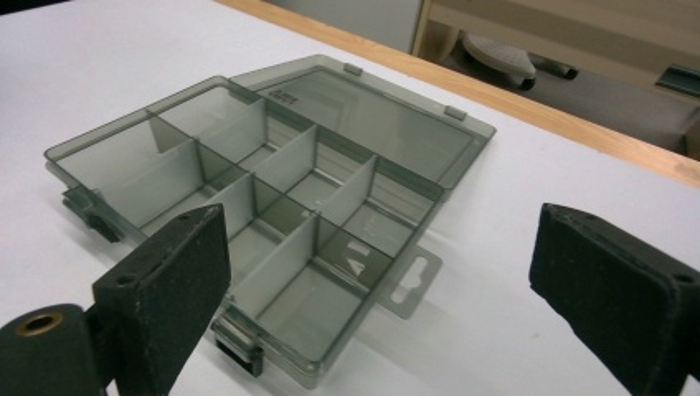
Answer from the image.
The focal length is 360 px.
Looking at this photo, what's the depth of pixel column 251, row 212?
227 millimetres
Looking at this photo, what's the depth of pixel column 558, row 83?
1683 millimetres
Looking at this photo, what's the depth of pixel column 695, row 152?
1365 millimetres
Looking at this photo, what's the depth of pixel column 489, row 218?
260 millimetres
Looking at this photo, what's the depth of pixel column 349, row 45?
479 millimetres
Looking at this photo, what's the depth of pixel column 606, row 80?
1777 millimetres
